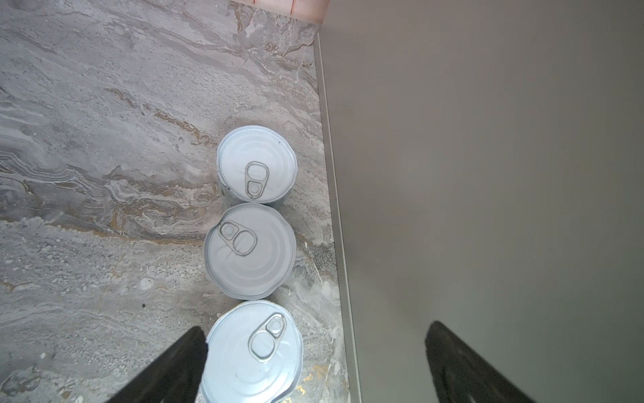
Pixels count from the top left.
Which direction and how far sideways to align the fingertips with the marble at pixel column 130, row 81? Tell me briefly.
Looks like 8.2in left.
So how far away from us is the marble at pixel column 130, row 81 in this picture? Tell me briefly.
10.1in.
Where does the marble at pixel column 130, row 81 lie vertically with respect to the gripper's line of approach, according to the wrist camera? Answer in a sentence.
Jog 3.7in up.
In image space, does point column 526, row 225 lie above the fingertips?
Yes.
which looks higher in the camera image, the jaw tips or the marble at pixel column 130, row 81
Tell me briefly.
The marble at pixel column 130, row 81 is higher in the camera image.
